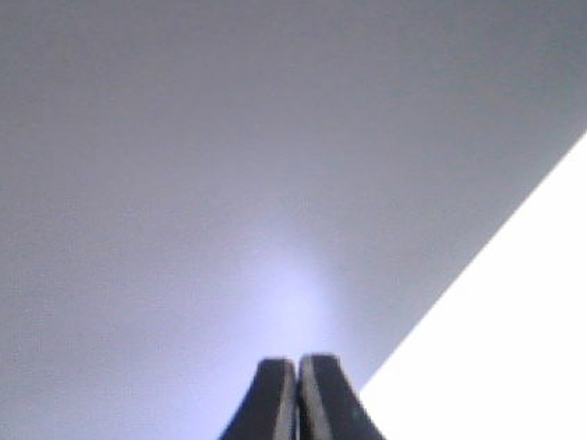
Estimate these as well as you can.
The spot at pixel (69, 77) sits 27.0 centimeters from the camera.
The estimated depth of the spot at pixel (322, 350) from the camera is 54.7 centimeters.
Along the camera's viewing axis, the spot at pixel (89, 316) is 40.3 centimeters out.
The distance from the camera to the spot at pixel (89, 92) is 27.9 centimeters.
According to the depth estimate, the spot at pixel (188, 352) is 47.5 centimeters from the camera.
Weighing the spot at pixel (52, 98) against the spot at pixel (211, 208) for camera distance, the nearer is the spot at pixel (52, 98).
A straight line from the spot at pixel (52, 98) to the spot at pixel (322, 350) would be 33.4 centimeters long.
